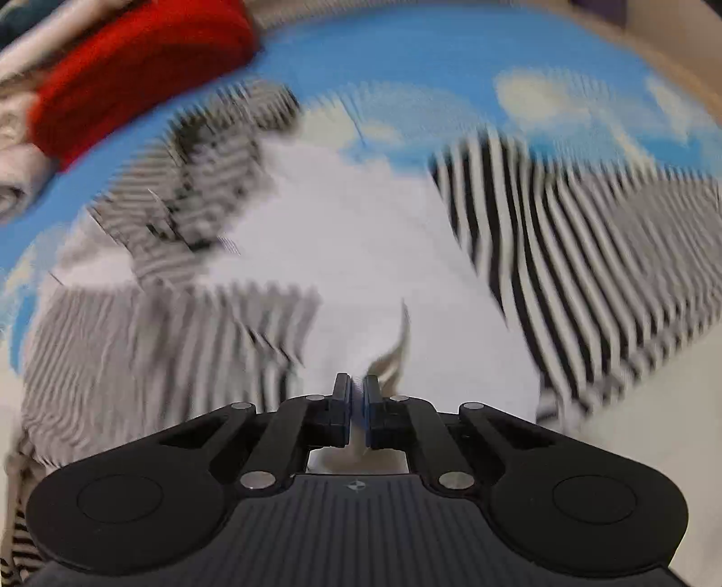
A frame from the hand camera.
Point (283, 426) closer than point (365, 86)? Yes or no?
yes
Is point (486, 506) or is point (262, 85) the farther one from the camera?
point (262, 85)
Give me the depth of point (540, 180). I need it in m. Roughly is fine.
0.23m
